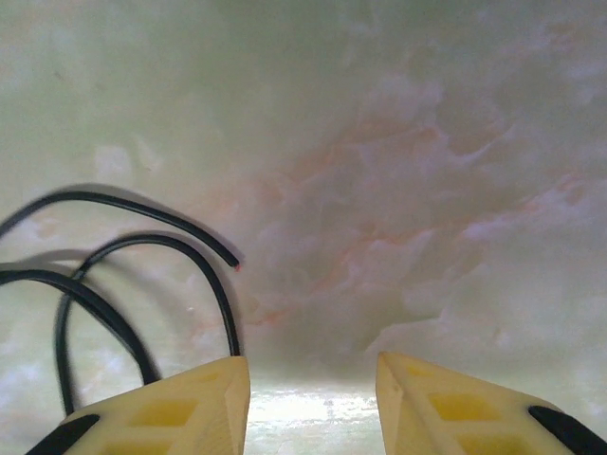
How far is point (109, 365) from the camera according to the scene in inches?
4.92

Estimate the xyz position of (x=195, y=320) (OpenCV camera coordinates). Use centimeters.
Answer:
(-3.7, 3.1, 12.3)

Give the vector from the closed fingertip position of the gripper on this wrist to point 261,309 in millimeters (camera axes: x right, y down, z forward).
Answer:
(-17, -9, 30)

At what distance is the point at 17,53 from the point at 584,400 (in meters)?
0.221

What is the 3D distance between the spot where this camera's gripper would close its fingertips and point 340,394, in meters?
0.036

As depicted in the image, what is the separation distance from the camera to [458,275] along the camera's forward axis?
120mm

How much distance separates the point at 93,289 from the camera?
125 mm

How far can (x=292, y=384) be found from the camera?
0.123m

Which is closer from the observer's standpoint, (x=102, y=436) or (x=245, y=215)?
(x=102, y=436)

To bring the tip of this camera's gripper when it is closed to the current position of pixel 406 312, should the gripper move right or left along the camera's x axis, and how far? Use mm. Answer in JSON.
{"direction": "right", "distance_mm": 31}

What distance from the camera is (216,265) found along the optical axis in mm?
123

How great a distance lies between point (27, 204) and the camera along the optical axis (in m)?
0.125

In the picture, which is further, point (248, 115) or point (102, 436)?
point (248, 115)

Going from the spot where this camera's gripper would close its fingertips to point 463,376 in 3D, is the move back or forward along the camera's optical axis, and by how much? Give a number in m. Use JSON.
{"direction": "back", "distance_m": 0.017}

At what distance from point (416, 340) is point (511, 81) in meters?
0.089

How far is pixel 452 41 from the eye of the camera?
0.118 meters

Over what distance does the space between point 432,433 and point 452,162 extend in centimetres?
8.6

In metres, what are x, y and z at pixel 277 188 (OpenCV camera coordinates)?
(-0.009, -0.013, 0.122)

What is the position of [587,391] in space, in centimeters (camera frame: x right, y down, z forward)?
(9.1, 5.3, 11.9)

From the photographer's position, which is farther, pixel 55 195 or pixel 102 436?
pixel 55 195

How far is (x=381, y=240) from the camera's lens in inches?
4.75

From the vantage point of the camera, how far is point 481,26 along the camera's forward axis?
118mm

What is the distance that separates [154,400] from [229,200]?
0.067 m

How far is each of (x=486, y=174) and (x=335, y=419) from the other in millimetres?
94

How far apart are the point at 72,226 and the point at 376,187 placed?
10.3 cm
